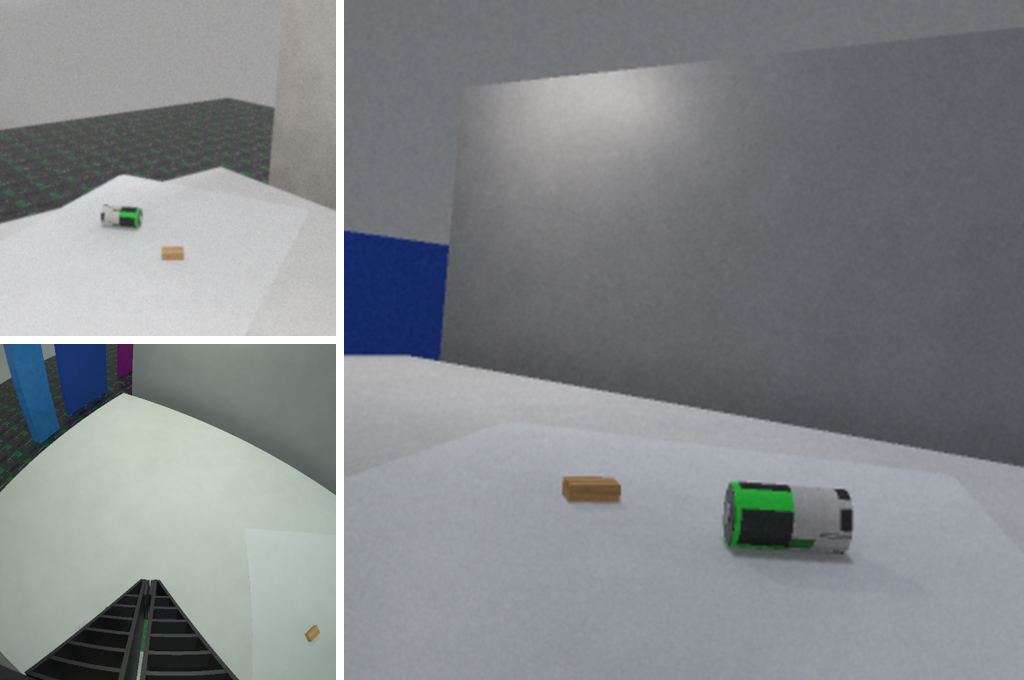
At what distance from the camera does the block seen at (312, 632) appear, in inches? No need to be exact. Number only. 12
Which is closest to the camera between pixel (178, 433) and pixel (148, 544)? pixel (148, 544)
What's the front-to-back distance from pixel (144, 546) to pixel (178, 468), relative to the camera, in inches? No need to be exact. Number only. 4
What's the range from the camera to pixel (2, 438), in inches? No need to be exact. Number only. 69
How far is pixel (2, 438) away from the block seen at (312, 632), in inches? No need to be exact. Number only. 109
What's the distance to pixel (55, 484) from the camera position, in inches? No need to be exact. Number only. 17
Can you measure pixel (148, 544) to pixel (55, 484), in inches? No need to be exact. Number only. 10
